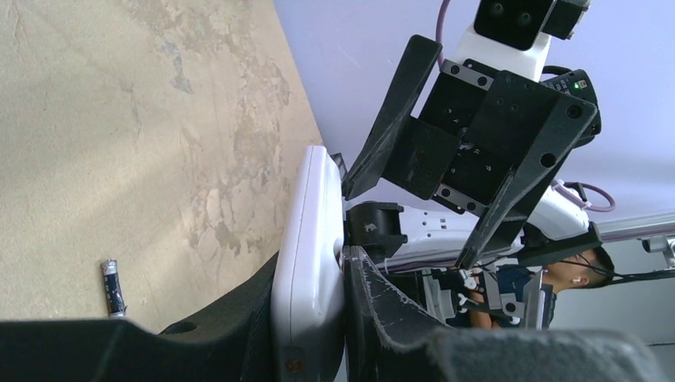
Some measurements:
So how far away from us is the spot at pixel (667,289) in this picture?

Maybe 216.0 cm.

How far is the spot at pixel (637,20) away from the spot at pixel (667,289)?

Estimated: 234.5 cm.

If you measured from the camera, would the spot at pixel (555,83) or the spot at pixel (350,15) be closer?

The spot at pixel (555,83) is closest.

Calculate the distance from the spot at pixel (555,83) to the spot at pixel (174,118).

I get 35.0 cm.

